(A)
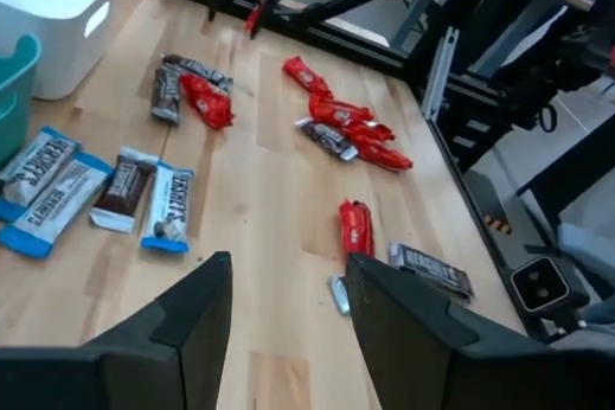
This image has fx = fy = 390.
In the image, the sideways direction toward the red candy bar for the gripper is left.
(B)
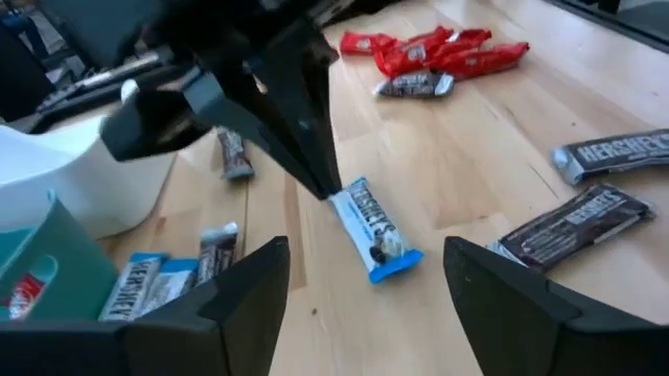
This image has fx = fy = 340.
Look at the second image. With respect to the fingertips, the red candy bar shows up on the right side of the frame.
